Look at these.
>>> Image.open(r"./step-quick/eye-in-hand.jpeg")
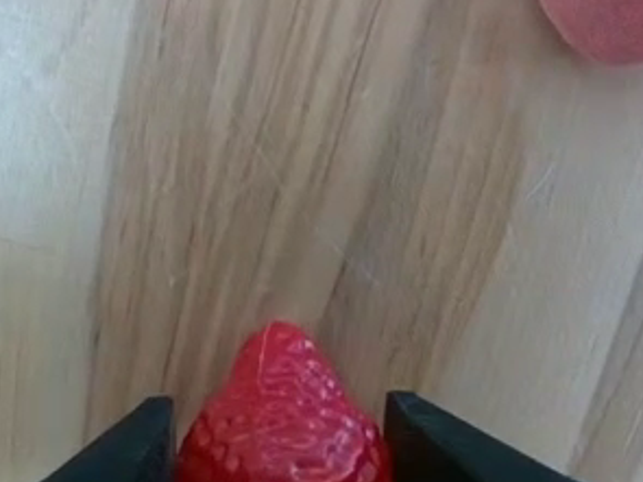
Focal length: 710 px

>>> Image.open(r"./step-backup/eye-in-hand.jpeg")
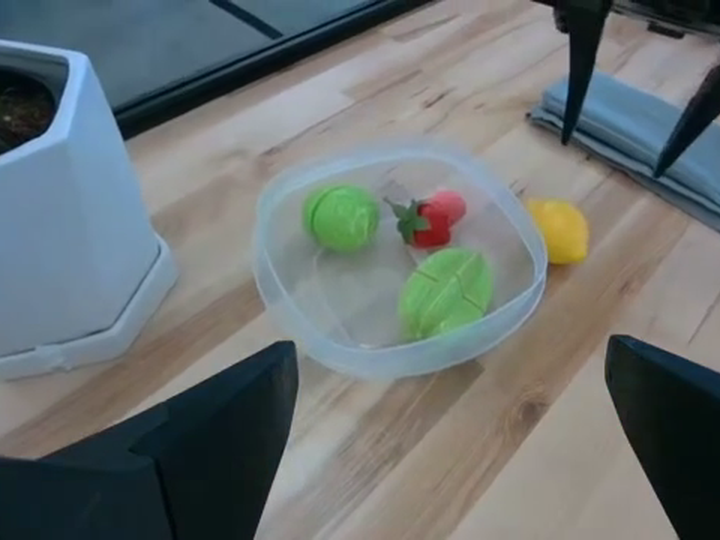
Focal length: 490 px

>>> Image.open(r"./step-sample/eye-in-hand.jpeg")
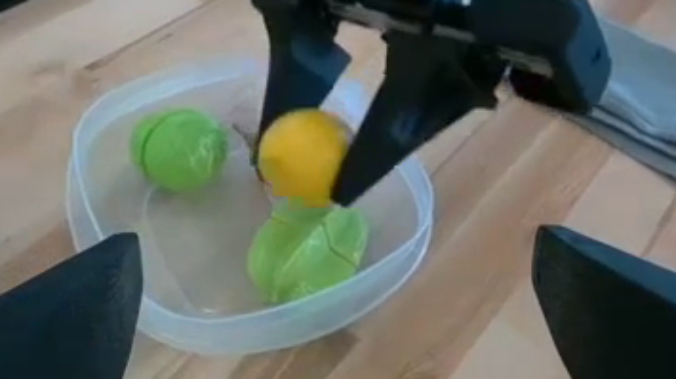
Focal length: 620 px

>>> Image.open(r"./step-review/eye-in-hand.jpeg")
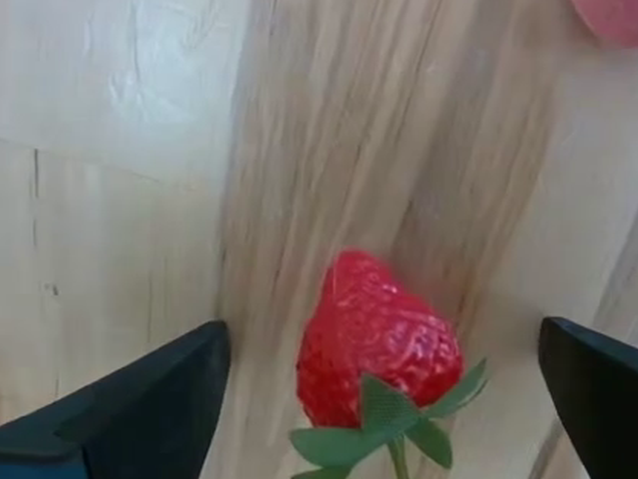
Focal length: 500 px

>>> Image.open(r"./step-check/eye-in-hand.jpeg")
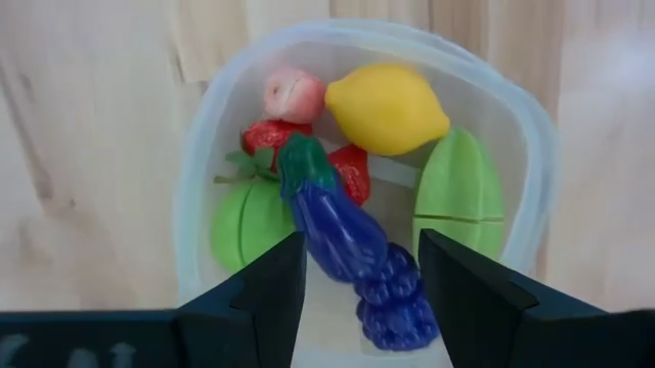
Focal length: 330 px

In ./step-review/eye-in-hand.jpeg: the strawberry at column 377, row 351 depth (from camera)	3.3 in
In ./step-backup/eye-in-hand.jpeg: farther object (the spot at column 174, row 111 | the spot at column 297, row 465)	the spot at column 174, row 111
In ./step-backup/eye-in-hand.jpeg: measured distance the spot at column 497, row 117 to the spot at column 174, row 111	11.9 in
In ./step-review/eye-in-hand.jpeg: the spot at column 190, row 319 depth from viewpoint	4.2 in
